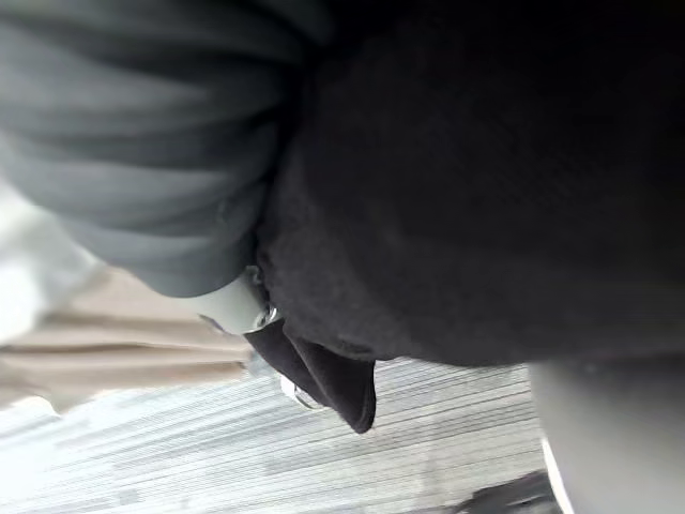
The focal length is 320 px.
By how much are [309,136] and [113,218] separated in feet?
0.14

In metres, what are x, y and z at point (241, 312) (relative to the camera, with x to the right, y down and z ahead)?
(-0.028, 0.013, 0.098)

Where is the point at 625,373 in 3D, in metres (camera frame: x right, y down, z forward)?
(0.062, 0.022, 0.068)

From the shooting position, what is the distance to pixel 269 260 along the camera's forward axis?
0.09 metres

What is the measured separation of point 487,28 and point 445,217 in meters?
0.04

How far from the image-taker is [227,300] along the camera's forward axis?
0.303 ft

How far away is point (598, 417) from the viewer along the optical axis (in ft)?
0.24

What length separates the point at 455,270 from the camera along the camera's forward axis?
2.97 inches

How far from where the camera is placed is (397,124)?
7.1 centimetres

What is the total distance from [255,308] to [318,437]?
0.73 metres

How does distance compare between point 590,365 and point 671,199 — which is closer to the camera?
point 671,199

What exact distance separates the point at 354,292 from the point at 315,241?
0.050 feet

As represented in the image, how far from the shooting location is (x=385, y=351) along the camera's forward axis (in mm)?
82

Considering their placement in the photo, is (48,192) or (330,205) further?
(330,205)

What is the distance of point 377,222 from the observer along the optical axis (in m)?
0.08

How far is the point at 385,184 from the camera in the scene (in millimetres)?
75

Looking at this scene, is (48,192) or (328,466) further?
(328,466)

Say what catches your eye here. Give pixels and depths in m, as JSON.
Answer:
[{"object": "ribbed cover", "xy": [140, 161], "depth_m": 0.054}]
